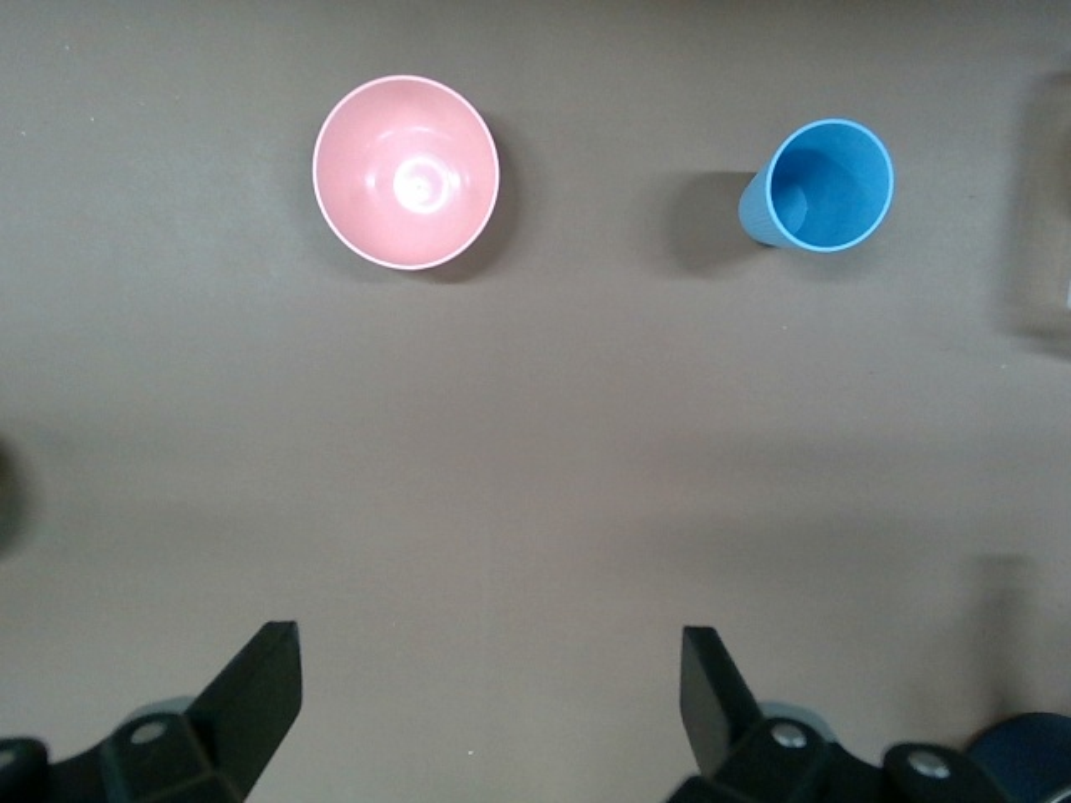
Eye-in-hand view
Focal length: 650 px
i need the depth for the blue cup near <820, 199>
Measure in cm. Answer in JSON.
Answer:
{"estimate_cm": 49.9}
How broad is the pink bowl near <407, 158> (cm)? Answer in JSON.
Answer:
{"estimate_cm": 13.6}
